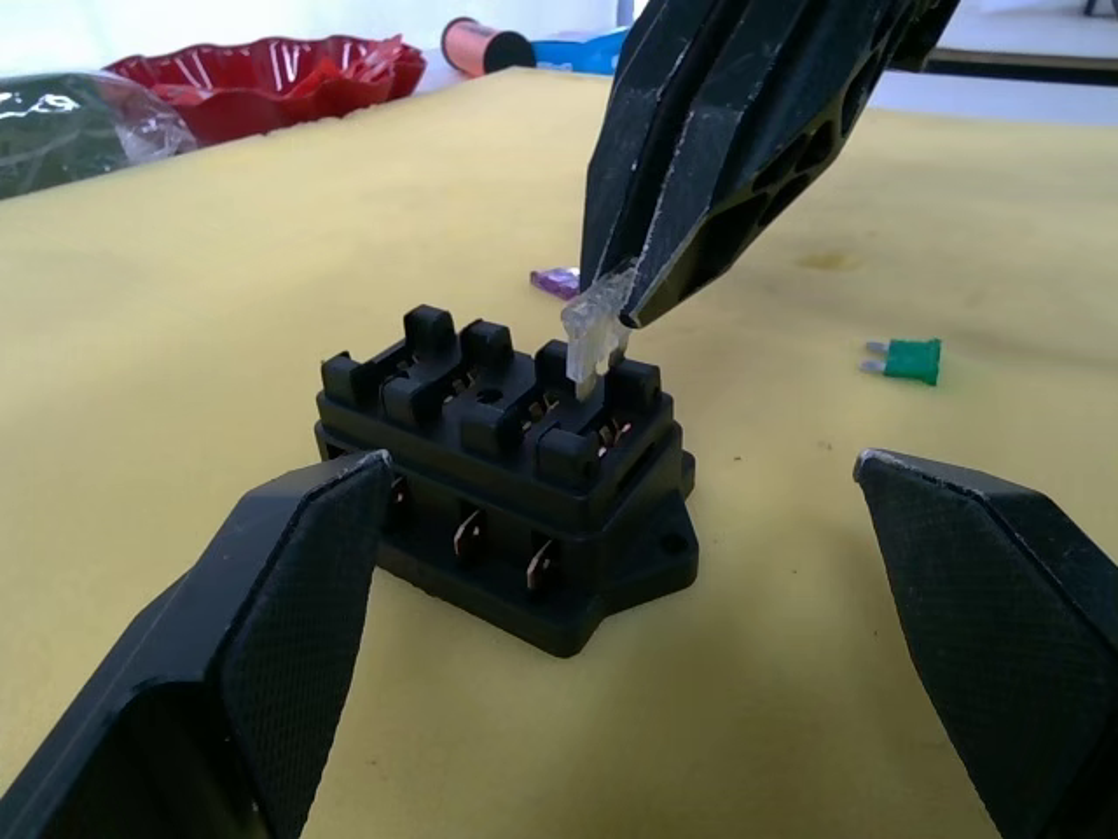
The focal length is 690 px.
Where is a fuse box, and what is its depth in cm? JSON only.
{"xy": [509, 490], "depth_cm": 11.6}
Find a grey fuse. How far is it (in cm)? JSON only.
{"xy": [591, 325], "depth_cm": 10.5}
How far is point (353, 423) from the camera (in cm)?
12.9
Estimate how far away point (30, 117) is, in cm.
35.6
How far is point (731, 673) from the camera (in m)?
0.11
